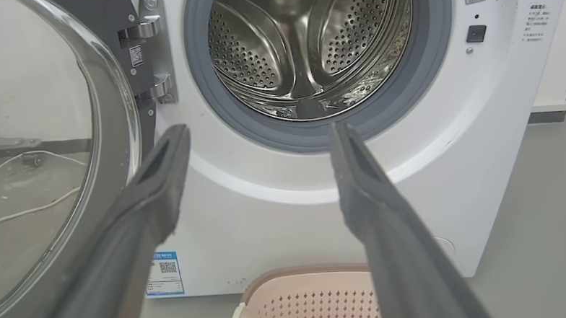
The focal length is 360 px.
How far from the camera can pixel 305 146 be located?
53.3 cm

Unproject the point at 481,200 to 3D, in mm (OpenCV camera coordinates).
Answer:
(315, 66, 592)

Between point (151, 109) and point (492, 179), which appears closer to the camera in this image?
point (151, 109)

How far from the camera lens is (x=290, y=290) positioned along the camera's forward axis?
1.905ft

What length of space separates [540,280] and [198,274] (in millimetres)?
653

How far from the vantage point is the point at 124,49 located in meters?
0.359

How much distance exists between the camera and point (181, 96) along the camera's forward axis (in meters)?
0.476

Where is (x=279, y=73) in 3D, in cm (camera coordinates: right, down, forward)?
(-1.2, -20.6, 84.6)

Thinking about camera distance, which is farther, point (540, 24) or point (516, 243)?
point (516, 243)

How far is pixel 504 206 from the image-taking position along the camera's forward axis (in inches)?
35.23

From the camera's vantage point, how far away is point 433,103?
20.05 inches

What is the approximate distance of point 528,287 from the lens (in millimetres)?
718

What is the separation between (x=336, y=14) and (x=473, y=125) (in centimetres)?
42.7

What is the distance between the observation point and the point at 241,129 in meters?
0.510

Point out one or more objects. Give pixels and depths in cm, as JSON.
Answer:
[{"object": "washing machine", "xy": [269, 209], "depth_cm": 56.6}]

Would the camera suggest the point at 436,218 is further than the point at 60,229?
Yes

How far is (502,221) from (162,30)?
848mm

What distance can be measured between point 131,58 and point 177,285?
1.426ft
